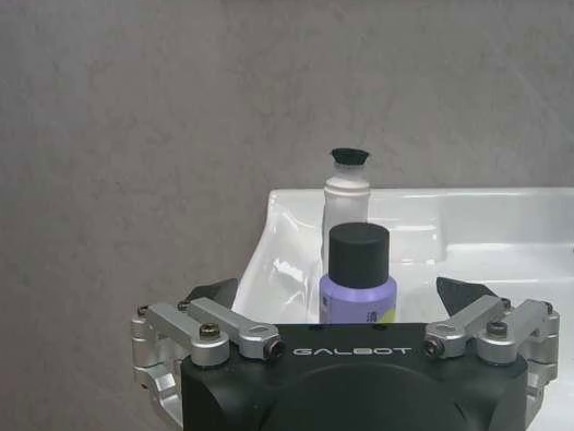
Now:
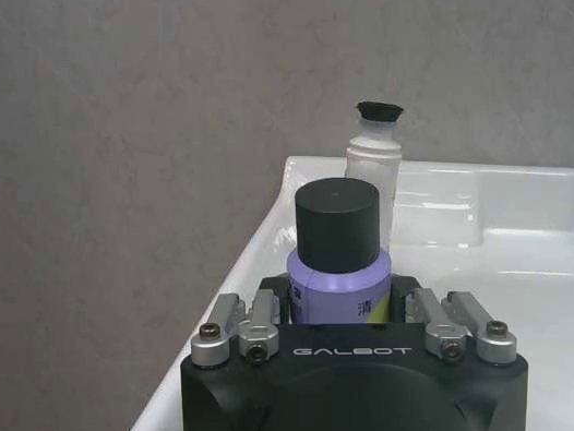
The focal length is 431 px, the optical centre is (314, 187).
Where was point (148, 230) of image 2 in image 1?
[143, 264]
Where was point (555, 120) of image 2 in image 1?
[501, 147]
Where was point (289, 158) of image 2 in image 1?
[272, 192]
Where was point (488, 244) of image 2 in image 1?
[452, 259]
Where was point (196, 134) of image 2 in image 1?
[186, 174]
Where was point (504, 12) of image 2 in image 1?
[451, 58]
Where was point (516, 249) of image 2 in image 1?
[475, 261]
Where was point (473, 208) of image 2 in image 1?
[437, 229]
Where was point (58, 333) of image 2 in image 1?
[56, 368]
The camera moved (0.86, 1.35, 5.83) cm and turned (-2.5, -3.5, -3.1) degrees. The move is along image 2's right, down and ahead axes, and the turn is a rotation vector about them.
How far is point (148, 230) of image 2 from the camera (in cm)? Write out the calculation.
In image 1: (143, 264)
Lens distortion: small
Without the rotation = (143, 264) rotated by (2.5, 3.5, 3.1) degrees = (170, 235)
Disparity in x = 170 - 148 = 22 px
Pixels from centre = 170 - 314 = -144 px
Depth = (focal length * move right - pixels from centre * move ahead) / disparity = (431 * 0.86 - (-144) * 5.83) / 22 = (370.66 - (-839.52)) / 22 = 1210.18 / 22 = 55.0 cm
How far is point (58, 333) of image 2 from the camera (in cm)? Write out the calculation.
In image 1: (56, 368)
Lens distortion: small
Without the rotation = (56, 368) rotated by (2.5, 3.5, 3.1) degrees = (86, 328)
Disparity in x = 86 - 58 = 28 px
Pixels from centre = 86 - 314 = -228 px
Depth = (focal length * move right - pixels from centre * move ahead) / disparity = (431 * 0.86 - (-228) * 5.83) / 28 = (370.66 - (-1329.24)) / 28 = 1699.9 / 28 = 60.7 cm
